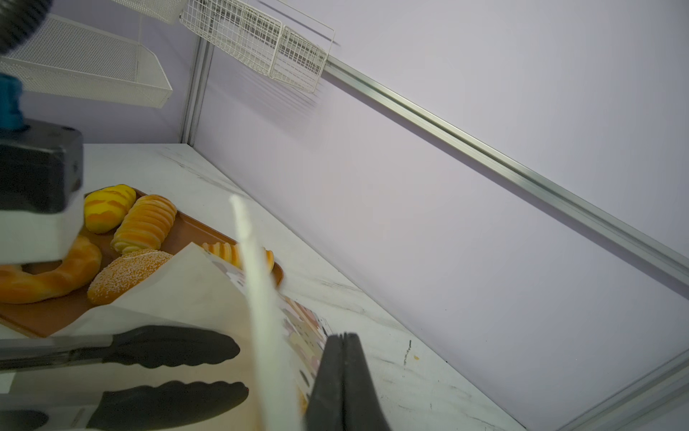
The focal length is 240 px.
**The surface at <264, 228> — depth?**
613 millimetres

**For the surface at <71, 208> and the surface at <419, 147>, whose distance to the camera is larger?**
the surface at <419, 147>

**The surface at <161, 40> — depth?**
615 millimetres

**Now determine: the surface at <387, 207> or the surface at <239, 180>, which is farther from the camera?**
the surface at <239, 180>

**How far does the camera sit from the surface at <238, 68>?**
674 millimetres

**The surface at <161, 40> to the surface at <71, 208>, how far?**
743 millimetres

